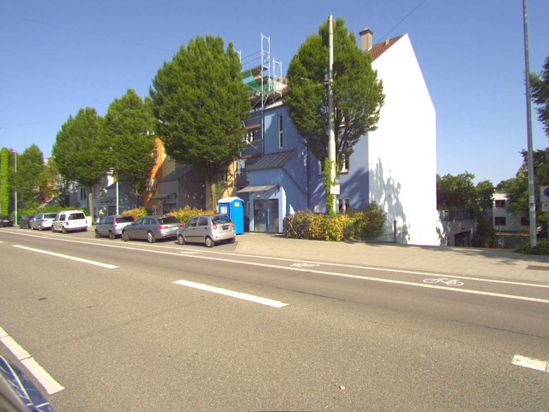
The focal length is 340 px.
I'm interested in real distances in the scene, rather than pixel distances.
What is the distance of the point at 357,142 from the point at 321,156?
1.96 m

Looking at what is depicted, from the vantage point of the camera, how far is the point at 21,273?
888 cm

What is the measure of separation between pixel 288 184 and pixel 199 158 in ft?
21.6

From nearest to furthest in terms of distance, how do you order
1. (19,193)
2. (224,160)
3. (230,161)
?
(224,160) → (230,161) → (19,193)

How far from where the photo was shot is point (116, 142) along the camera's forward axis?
29.4m

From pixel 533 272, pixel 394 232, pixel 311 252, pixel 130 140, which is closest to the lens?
pixel 533 272

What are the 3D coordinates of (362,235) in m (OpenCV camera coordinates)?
(4.55, 1.46, 17.55)

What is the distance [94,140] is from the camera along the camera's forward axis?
37.7m

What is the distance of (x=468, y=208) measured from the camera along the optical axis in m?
35.5

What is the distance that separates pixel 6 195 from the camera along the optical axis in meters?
56.1

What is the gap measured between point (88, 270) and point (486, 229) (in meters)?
40.2

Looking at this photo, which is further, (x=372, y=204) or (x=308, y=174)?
(x=308, y=174)

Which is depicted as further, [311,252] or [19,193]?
[19,193]

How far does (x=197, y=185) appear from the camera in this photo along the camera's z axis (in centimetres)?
2913

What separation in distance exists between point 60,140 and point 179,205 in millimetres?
18421

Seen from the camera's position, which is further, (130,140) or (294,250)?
(130,140)

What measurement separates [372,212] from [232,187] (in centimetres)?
1246

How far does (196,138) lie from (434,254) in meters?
16.2

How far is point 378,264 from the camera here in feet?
33.6

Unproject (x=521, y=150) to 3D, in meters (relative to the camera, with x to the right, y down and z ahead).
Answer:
(17.32, -3.77, 23.42)

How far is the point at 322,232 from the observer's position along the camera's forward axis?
1645cm

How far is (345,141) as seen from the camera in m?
17.0

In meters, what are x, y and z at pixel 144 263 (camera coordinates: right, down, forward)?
(-3.74, 1.63, 10.06)
